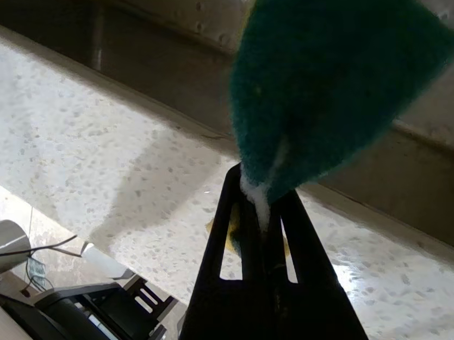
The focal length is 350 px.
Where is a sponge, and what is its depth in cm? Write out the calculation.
Location: (331, 85)
Endpoints: (249, 18), (372, 141)
Span in the image = sqrt((372 - 249)^2 + (141 - 18)^2) = 174 px
Actual span ≈ 4.6 cm
Depth = focal length * actual span / span in the image = 350 * 4.6 / 174 = 9.3 cm
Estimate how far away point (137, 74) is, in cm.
40.7
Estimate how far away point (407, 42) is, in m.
0.088
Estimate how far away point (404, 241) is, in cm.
14.9
